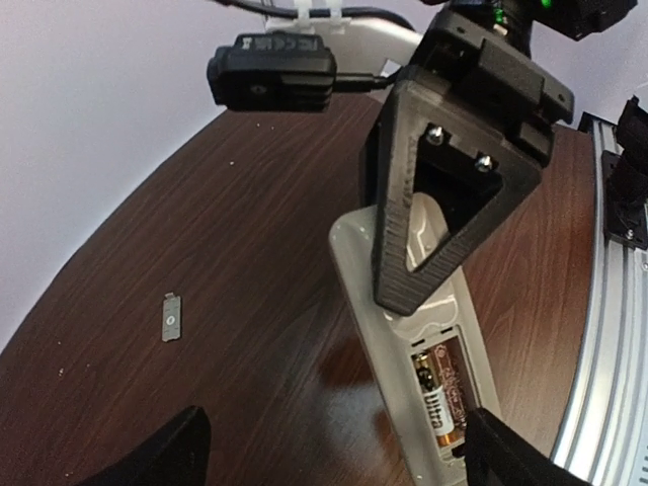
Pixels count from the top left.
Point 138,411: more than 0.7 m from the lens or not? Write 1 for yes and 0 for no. 0
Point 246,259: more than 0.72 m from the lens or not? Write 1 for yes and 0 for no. 0
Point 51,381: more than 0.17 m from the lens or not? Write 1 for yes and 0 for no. 1
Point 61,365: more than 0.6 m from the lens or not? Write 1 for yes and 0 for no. 0
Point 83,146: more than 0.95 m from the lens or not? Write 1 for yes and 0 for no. 0
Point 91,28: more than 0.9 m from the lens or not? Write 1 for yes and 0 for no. 0
